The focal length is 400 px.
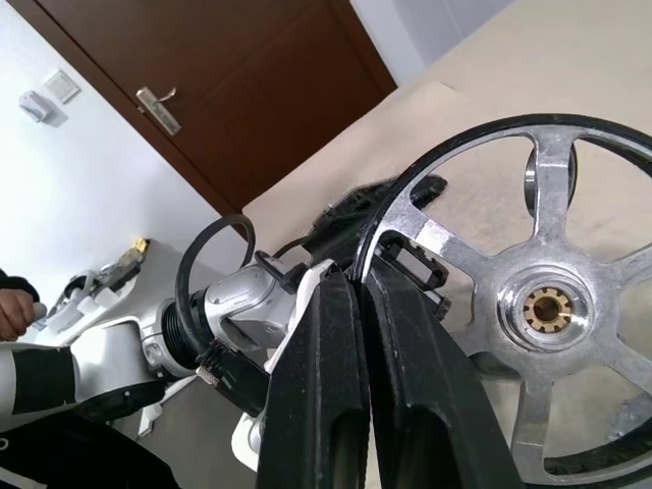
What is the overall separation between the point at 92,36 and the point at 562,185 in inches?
51.78

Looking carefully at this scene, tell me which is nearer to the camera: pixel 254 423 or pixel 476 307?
pixel 476 307

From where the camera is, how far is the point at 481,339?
0.097 m

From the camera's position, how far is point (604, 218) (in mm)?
277

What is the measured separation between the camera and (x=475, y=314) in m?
0.099

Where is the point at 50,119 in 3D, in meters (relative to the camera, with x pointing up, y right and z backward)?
(0.366, -0.821, -1.179)

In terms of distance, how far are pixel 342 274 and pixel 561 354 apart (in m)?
0.056

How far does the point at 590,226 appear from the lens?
0.280 m

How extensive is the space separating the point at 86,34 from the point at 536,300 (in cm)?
133.1

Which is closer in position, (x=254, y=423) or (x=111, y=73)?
(x=254, y=423)

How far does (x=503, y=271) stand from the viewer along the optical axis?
9.7cm

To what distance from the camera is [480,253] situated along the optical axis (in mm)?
98

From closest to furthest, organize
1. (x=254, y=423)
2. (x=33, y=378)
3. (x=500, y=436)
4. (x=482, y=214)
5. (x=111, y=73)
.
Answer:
(x=500, y=436), (x=254, y=423), (x=33, y=378), (x=482, y=214), (x=111, y=73)

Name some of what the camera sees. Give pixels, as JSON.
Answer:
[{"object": "door", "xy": [203, 91]}]

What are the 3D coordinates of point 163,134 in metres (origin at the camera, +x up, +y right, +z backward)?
(0.336, -0.506, -1.250)

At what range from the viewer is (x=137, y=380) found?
282 mm

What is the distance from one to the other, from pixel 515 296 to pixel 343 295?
46 mm

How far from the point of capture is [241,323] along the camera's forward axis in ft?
0.876
